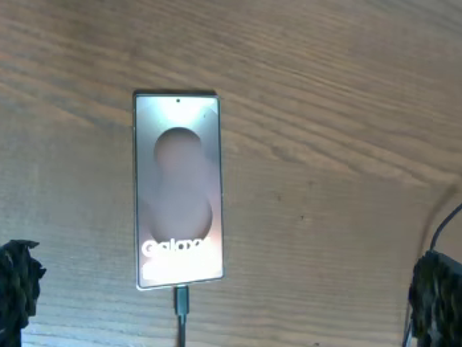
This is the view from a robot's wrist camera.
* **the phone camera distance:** 0.376 m
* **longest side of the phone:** 0.164 m
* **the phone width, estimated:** 0.078 m
